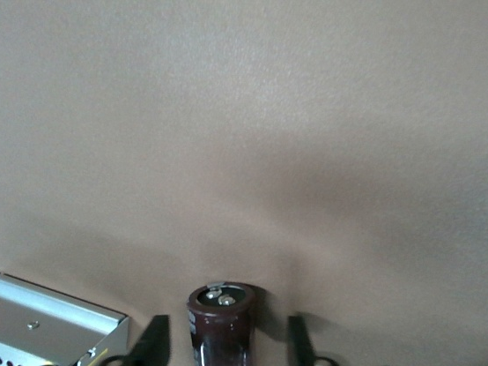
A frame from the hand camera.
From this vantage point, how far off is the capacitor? About 5.4 in
